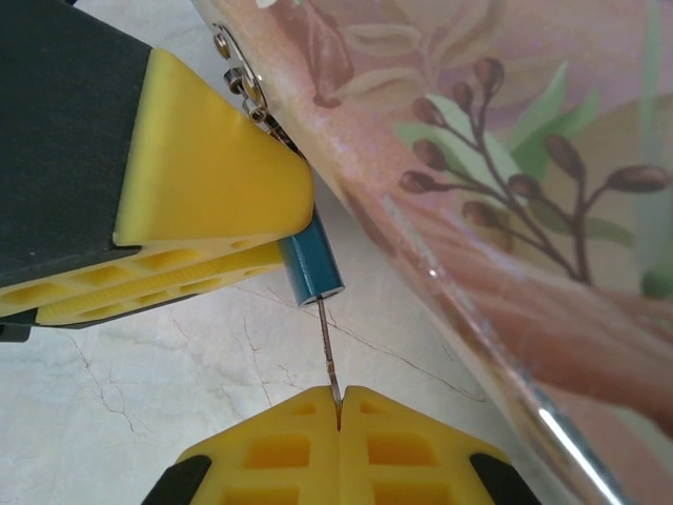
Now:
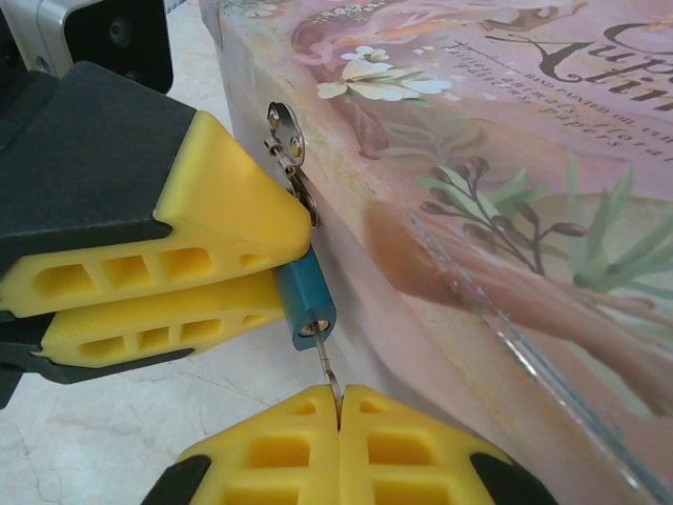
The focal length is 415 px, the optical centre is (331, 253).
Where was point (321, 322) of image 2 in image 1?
moved
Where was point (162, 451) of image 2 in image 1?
[211, 368]
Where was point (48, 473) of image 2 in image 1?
[110, 386]
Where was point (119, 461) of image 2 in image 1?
[171, 376]
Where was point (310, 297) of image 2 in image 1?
moved
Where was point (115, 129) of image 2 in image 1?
moved
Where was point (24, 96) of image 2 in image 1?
out of view
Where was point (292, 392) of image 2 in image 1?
[346, 303]
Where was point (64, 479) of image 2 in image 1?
[124, 391]
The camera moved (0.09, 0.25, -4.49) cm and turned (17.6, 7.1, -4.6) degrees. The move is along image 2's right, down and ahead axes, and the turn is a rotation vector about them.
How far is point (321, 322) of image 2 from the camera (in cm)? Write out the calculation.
In image 1: it moved, so can't triangulate
Depth ≈ 10.4 cm
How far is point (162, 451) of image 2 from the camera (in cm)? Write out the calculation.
In image 1: (211, 368)
Lens distortion: small
With the camera's turn undone = (211, 368) rotated by (-17.6, -7.1, 4.6) degrees = (113, 519)
Parallax in y = 519 − 451 = 68 px
Pixels from centre = 519 − 253 = 266 px
Depth = (focal length × move down − pixels from centre × move ahead) / parallax = (415 × 0.25 − 266 × (-4.49)) / 68 = (103.75 − (-1194.34)) / 68 = 1298.09 / 68 = 19.1 cm
